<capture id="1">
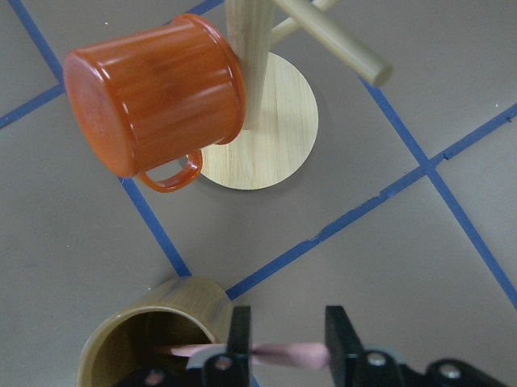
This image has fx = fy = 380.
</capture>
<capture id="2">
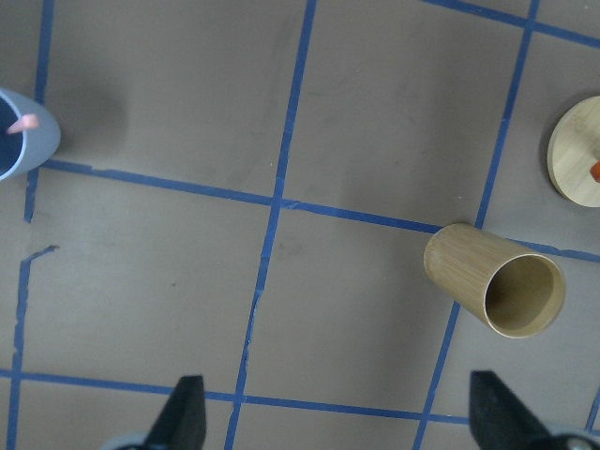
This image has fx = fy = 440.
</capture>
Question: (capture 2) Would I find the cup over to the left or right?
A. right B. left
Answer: A

